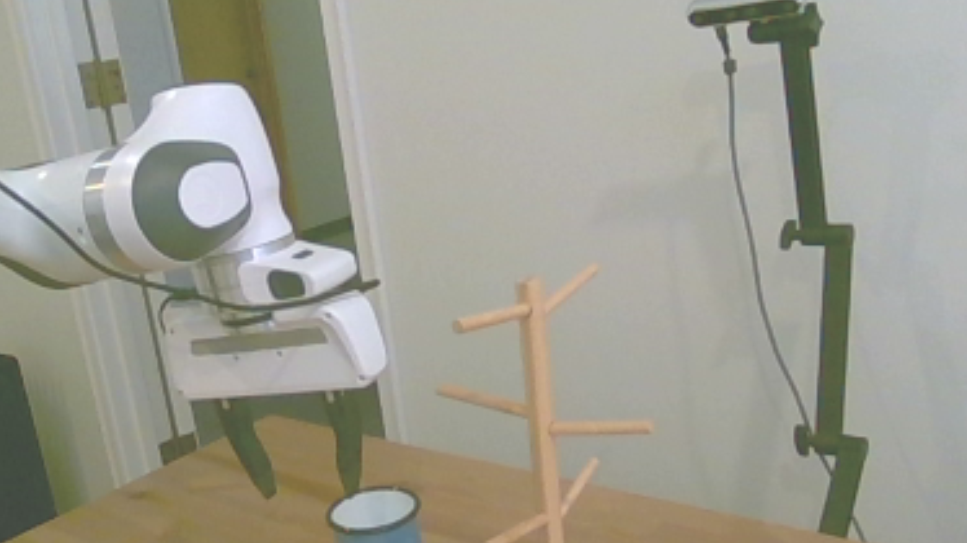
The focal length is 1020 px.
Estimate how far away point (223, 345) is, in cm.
84.9
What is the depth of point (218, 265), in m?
0.789
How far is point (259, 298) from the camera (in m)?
0.789
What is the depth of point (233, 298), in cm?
79.5
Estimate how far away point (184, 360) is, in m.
0.870
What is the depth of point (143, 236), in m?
0.694
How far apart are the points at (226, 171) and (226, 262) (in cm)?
8.3
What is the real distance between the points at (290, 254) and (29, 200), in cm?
19.5
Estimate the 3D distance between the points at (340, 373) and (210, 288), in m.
0.121
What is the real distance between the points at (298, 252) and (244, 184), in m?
0.083
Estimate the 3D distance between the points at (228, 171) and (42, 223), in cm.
13.8
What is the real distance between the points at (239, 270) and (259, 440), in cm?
17.4
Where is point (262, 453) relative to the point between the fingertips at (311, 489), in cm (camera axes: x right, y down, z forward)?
-4.4, -3.0, 1.0
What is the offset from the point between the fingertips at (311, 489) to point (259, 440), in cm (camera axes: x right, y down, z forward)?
-4.6, -4.1, 0.9
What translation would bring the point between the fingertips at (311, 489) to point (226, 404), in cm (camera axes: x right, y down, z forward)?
-7.3, -7.3, -0.1
